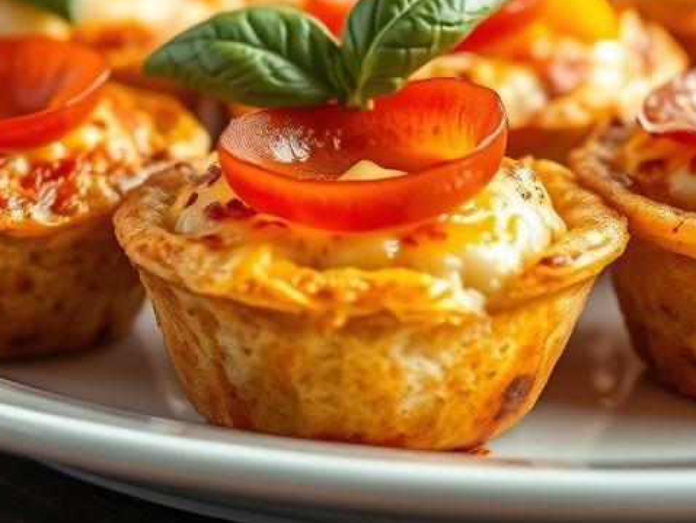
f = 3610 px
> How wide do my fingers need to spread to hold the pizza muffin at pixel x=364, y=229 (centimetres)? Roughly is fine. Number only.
7
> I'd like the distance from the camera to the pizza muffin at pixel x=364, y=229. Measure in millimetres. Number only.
505
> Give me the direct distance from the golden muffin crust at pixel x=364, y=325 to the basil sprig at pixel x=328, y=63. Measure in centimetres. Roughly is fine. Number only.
4
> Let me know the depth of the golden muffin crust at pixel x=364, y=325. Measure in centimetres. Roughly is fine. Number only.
50
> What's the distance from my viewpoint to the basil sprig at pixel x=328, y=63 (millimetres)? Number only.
520
